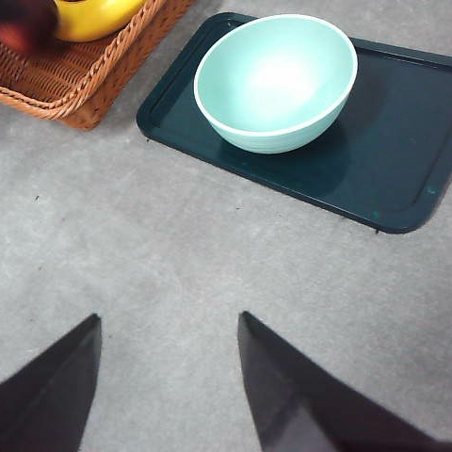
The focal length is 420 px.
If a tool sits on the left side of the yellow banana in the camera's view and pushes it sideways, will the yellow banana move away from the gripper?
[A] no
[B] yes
[A]
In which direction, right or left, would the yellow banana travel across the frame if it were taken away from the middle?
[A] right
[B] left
[B]
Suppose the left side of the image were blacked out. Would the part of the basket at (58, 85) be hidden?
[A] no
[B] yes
[B]
